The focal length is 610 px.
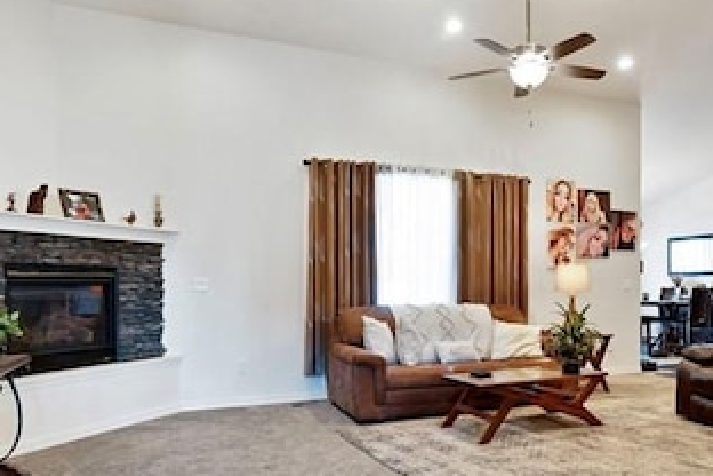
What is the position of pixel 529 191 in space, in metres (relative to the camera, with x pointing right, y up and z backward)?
(1.98, 0.51, -6.75)

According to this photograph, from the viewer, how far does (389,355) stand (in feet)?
17.1

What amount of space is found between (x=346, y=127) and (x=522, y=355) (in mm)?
2794

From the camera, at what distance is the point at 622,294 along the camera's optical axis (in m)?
7.04

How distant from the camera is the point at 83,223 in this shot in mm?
4926

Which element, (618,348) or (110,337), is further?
(618,348)

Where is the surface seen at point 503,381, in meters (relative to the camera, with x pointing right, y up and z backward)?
(1.07, -1.03, -4.20)

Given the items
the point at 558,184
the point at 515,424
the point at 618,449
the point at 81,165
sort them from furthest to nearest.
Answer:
the point at 558,184, the point at 81,165, the point at 515,424, the point at 618,449

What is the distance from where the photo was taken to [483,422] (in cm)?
464

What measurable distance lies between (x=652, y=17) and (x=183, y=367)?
511 centimetres

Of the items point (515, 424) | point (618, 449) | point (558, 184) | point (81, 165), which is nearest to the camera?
point (618, 449)

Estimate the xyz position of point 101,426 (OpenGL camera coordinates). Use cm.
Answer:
(-185, -143, -477)

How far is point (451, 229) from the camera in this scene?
21.0 feet

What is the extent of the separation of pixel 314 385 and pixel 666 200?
782 cm

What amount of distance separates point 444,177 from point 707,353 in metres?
3.11

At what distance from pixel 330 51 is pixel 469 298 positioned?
9.11ft

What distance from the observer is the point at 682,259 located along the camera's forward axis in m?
9.95

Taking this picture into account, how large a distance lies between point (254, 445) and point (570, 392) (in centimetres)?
242

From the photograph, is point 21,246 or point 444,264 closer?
point 21,246

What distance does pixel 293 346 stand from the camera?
5.89 m

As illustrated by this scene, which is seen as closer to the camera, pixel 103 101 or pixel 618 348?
pixel 103 101

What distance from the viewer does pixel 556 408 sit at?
4.23 meters

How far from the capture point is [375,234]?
6084mm
